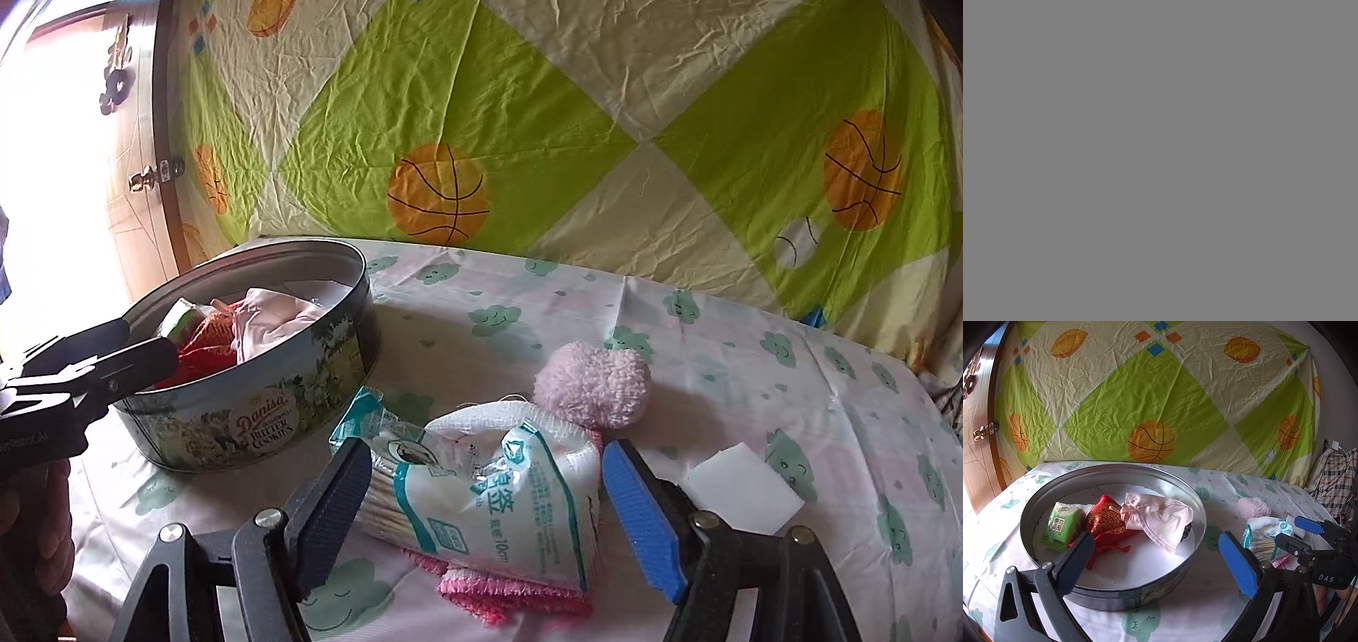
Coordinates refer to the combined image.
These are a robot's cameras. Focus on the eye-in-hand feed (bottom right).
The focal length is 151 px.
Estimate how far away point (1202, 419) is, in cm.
40.0
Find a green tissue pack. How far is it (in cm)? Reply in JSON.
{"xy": [1062, 523], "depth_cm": 17.1}
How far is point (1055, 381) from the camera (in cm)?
31.0
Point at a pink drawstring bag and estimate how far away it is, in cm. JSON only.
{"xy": [1160, 516], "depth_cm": 20.1}
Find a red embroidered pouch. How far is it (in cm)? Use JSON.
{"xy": [1106, 518], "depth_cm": 19.5}
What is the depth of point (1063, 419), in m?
0.385
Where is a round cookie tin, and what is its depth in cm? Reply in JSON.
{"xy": [1044, 494], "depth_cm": 21.7}
